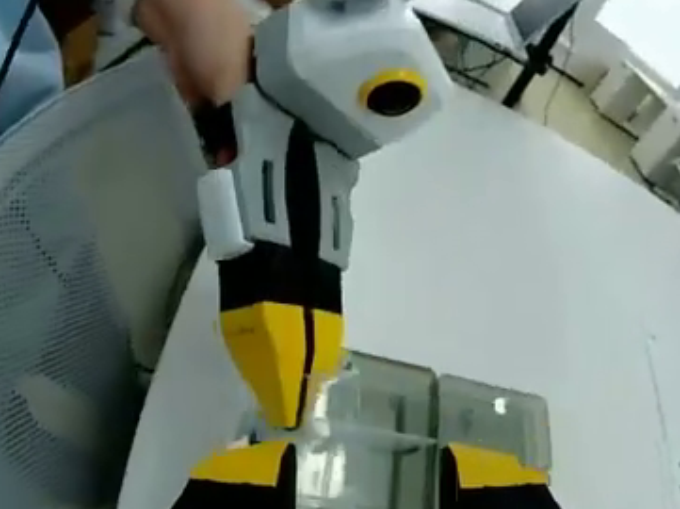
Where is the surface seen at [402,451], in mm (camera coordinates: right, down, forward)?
(44, 145, 265)

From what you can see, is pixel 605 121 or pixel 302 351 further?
pixel 605 121

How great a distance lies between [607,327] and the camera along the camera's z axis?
16.58 inches

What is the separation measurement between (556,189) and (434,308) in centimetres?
38.2

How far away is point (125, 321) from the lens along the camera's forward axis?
28.2 cm

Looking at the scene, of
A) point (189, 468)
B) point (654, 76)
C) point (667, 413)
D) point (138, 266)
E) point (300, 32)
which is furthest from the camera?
point (654, 76)

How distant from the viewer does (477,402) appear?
0.282 metres

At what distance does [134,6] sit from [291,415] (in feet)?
0.738

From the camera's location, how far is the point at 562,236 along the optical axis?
1.652ft

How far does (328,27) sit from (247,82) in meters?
0.043

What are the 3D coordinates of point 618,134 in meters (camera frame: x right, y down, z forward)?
(2.973, -1.335, 3.395)

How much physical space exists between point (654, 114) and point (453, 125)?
427.5cm

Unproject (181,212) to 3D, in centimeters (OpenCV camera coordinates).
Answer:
(-13.4, -3.6, 31.9)

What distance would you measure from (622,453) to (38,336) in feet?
1.774

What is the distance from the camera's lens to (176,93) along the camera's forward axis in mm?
283

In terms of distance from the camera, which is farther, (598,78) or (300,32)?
(598,78)

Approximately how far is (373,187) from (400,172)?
0.053 meters

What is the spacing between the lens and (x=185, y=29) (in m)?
0.163

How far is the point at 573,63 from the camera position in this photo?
3712 millimetres

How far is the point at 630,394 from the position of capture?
1.189ft

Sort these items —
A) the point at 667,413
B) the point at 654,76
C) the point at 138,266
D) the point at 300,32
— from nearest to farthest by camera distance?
1. the point at 300,32
2. the point at 138,266
3. the point at 667,413
4. the point at 654,76

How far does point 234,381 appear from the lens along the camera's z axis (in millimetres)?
271

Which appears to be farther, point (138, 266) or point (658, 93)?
point (658, 93)
